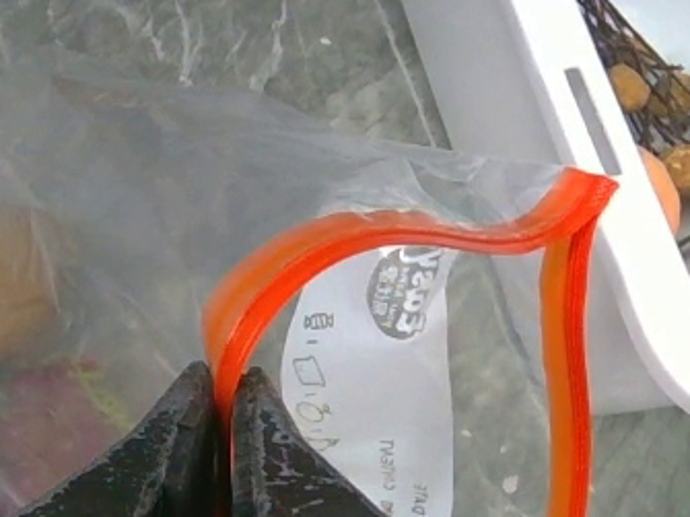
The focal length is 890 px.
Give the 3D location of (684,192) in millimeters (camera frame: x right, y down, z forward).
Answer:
(160, -31, 439)

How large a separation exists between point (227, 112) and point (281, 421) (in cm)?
31.7

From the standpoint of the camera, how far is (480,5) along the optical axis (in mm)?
352

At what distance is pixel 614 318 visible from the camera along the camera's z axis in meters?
0.312

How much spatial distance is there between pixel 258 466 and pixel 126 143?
0.322m

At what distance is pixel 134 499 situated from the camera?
0.284ft

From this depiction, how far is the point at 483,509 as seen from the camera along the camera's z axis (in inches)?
15.15

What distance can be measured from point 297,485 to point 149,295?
0.295 metres

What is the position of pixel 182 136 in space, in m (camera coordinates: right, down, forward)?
(-0.075, -0.055, 0.404)

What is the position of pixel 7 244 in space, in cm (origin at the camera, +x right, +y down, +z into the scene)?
(-14.5, -0.6, 36.8)

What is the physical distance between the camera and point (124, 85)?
1.330ft

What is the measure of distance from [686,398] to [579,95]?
9.7 cm

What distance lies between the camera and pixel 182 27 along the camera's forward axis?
1.387 ft

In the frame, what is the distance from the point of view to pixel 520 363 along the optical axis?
16.17 inches

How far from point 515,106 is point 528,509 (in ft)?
0.565

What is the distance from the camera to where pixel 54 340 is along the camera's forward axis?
35.6 cm

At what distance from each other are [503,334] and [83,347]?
188mm

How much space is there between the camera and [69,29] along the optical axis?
1.338ft
